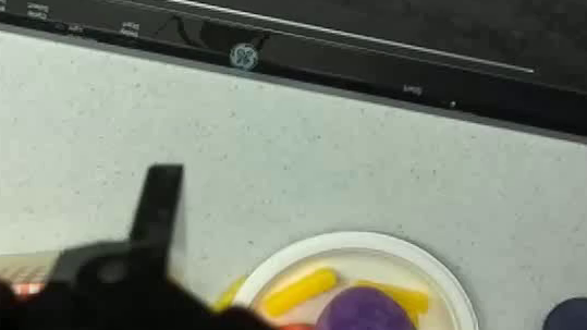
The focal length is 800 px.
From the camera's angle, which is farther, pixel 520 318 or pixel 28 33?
pixel 520 318

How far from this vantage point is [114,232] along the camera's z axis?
1.802ft

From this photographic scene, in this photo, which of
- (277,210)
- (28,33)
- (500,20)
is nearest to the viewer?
(28,33)

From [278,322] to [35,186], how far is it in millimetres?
191

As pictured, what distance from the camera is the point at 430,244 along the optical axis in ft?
1.849

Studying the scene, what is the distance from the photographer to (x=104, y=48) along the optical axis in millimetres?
519

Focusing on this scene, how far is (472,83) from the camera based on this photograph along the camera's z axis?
590 millimetres

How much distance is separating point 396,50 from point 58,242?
0.281 meters

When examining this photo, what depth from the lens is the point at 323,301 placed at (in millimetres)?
568

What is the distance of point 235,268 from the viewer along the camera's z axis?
0.561 m

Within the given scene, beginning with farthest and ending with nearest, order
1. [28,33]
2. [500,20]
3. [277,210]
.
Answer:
[500,20] → [277,210] → [28,33]

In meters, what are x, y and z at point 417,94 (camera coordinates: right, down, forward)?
(0.090, -0.052, 0.590)

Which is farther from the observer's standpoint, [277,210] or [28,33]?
[277,210]

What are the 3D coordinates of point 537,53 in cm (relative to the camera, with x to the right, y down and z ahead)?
(42.7, -19.7, 142.6)

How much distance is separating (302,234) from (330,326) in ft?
0.249

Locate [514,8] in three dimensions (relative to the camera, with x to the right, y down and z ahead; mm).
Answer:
(383, -274, 1399)

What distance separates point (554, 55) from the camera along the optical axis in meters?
1.428

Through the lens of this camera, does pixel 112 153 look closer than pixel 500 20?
Yes

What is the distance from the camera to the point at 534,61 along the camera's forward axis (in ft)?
4.690

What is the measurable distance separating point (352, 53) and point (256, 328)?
0.496 meters

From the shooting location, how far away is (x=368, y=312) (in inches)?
19.56

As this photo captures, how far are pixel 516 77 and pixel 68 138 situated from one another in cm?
32.6

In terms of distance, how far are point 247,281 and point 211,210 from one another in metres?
0.053
